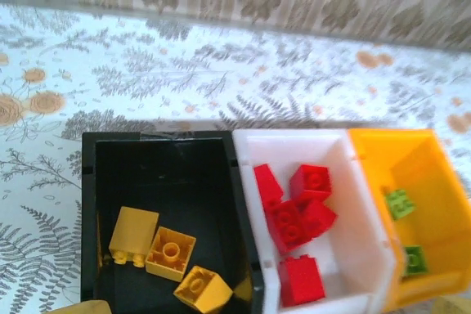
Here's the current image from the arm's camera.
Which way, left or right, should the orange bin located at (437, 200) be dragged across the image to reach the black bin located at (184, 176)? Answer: left
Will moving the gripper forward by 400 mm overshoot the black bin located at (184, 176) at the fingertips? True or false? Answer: True
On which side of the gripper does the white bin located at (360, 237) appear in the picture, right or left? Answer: right
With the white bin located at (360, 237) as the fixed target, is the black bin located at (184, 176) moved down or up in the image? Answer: down
